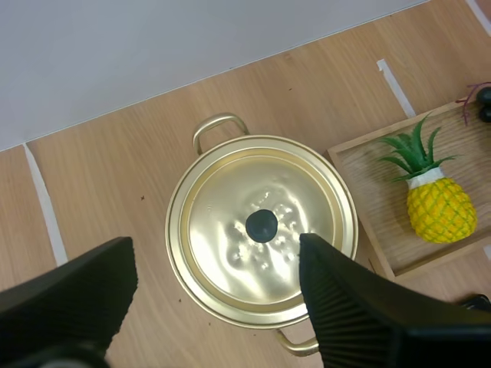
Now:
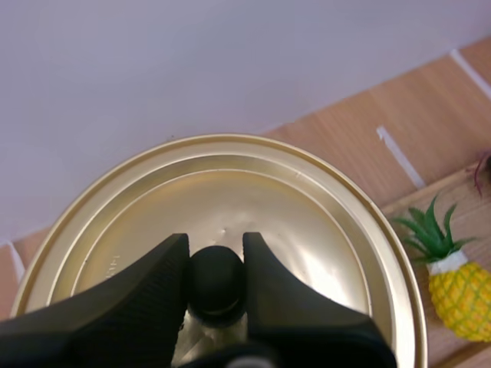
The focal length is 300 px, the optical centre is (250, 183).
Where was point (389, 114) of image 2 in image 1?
[390, 47]
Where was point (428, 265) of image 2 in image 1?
[408, 180]
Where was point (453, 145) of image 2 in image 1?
[447, 81]
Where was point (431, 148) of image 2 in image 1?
[427, 82]
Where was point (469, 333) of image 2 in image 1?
[436, 235]
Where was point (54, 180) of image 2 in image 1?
[68, 78]
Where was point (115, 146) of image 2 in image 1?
[127, 47]
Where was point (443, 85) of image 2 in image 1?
[447, 22]
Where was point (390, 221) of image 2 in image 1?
[378, 142]
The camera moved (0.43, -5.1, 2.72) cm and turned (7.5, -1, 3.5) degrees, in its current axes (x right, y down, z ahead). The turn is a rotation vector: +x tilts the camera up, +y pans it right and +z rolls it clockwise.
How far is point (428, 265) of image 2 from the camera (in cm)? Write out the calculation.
Match in image 1: (408, 180)
Lens distortion: small
With the camera's turn undone = (408, 180) rotated by (-7.5, 1, -3.5) degrees = (416, 210)
Parallax in y = 210 - 265 = -55 px
Pixels from centre = 210 - 183 = 27 px
Depth = (focal length * move down - pixels from centre * move ahead) / parallax = (300 * (-5.1) - 27 * 2.72) / (-55) = (-1530 - 73.44) / (-55) = -1603.44 / (-55) = 29.2 cm
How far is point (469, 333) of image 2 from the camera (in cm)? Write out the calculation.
Match in image 1: (436, 235)
Lens distortion: small
With the camera's turn undone = (436, 235) rotated by (-7.5, 1, -3.5) degrees = (453, 265)
Parallax in y = 265 - 333 = -68 px
Pixels from centre = 265 - 183 = 82 px
Depth = (focal length * move down - pixels from centre * move ahead) / parallax = (300 * (-5.1) - 82 * 2.72) / (-68) = (-1530 - 223.04) / (-68) = -1753.04 / (-68) = 25.8 cm
